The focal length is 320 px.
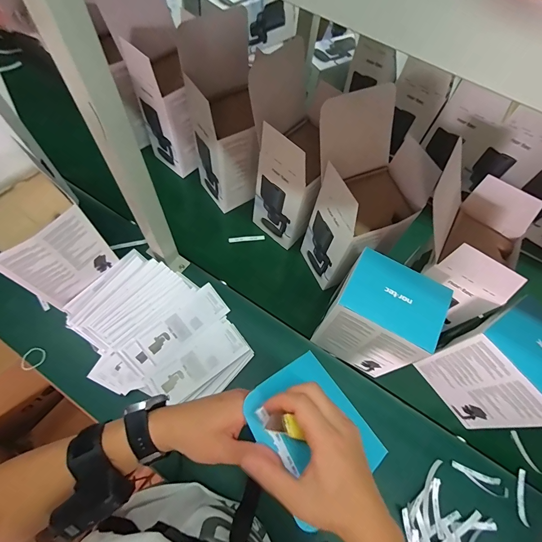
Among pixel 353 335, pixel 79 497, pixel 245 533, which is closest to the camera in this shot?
pixel 79 497

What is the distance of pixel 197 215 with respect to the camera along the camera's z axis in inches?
34.54

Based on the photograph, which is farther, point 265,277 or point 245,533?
point 265,277

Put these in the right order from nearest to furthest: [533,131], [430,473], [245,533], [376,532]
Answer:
[376,532] → [245,533] → [430,473] → [533,131]

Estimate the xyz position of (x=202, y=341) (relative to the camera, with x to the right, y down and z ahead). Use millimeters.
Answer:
(-137, 140, 639)

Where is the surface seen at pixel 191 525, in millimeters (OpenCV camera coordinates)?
(-96, 304, 385)

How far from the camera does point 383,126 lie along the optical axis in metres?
0.55

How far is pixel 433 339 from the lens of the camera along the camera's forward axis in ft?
1.49

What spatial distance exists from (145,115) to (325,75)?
473 mm

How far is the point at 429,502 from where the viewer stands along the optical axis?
1.830 feet

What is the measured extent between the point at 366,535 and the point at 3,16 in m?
1.14

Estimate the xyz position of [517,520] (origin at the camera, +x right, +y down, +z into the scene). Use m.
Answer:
(0.424, 0.430, 0.555)

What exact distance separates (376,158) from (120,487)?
1.945 ft

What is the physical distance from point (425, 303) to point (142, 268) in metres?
0.53

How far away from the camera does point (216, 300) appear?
0.68m

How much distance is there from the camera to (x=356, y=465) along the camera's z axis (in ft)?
0.93

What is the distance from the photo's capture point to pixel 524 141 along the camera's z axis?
0.66 m

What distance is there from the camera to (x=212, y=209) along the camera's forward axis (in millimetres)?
859

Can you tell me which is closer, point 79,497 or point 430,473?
point 79,497

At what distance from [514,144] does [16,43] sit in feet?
5.07

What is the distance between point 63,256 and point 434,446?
0.75 m

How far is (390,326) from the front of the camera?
1.552ft

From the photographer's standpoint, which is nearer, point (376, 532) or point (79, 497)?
point (376, 532)
